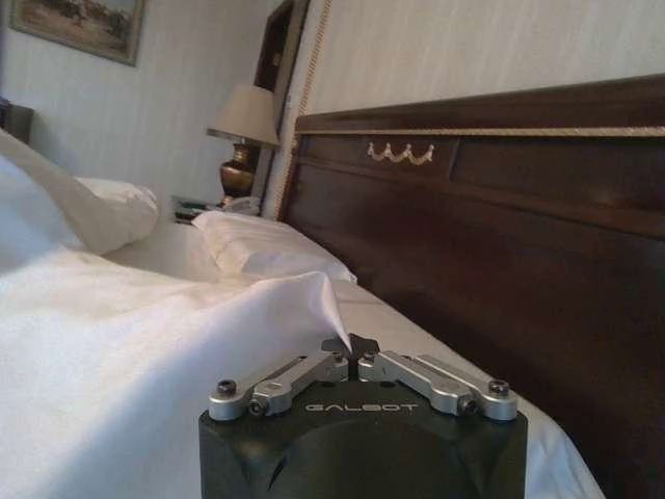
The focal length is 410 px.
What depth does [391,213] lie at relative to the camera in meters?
1.191

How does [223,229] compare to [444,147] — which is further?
[223,229]

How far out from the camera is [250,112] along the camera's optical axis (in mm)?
2246

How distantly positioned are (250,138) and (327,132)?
73.6 cm

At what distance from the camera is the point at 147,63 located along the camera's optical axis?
10.464ft

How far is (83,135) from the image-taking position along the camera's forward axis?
3.154 meters

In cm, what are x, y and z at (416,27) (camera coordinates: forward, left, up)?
(130.0, -28.8, 72.0)

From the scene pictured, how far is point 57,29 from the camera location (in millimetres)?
2927

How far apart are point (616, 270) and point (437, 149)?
53.1 centimetres

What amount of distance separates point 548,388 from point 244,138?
1.980 metres

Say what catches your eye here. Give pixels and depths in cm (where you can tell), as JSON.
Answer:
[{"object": "dark headboard", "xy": [499, 239], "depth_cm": 81.7}, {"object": "duvet", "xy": [125, 353]}]

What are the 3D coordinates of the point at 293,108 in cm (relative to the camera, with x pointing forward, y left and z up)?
(234.4, 19.2, 82.2)

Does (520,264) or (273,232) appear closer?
(520,264)

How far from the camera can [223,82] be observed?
3.427 meters

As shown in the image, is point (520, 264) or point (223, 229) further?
point (223, 229)

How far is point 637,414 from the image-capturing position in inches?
21.80

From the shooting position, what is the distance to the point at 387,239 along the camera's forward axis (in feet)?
3.903

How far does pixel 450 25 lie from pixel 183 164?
9.247ft
